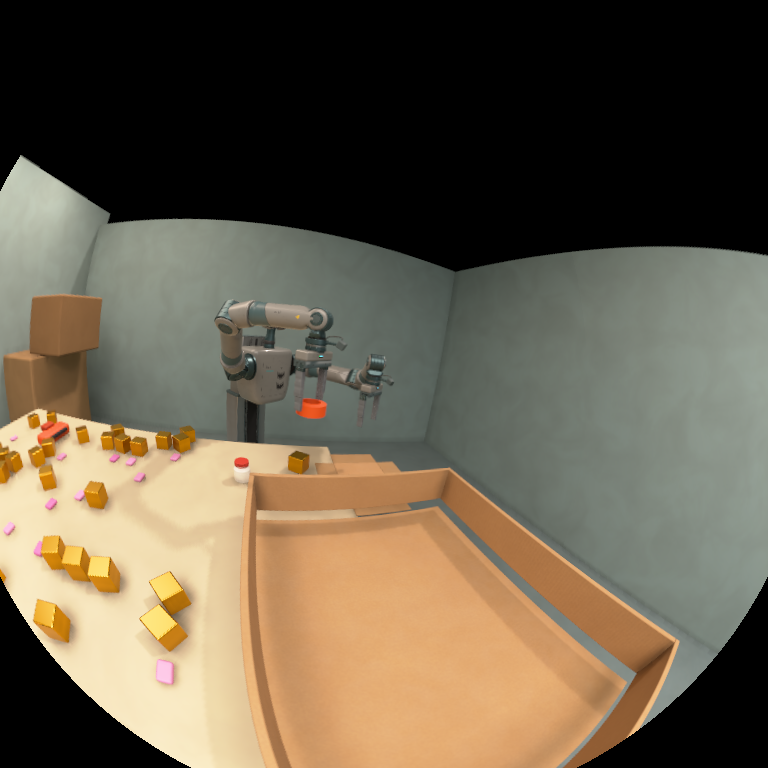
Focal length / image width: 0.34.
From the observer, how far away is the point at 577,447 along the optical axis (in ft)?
5.318

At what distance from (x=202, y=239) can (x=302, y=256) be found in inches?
48.50

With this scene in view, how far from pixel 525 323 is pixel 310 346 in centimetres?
225.0

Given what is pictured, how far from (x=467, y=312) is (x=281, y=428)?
2703 mm

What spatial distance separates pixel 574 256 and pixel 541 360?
1.024 metres

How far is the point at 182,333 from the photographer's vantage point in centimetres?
224.0

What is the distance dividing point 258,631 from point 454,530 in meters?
0.702

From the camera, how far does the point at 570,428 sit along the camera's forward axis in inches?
67.28

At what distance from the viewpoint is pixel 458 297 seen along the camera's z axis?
127.87 inches

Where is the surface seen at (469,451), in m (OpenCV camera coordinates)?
(0.994, 0.785, 2.833)

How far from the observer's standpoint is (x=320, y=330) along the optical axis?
2.336 ft

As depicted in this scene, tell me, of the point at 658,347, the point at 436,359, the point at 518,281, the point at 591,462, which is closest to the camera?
the point at 658,347

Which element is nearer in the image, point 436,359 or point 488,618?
point 488,618

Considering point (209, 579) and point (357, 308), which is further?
point (357, 308)

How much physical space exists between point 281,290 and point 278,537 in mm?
2592

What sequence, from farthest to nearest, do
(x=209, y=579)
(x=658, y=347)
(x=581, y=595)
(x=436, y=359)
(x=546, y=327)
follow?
(x=436, y=359) > (x=546, y=327) > (x=658, y=347) > (x=209, y=579) > (x=581, y=595)

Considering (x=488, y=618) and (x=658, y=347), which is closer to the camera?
(x=488, y=618)

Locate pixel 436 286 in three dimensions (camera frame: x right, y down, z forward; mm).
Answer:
(706, -1310, 3266)

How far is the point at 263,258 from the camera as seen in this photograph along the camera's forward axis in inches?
95.13

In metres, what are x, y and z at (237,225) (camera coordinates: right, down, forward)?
(-1.641, -1.775, 2.196)

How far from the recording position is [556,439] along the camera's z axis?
1.822m

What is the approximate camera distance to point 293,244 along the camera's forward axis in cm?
250.0

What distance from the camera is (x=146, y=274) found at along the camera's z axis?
1.881 meters
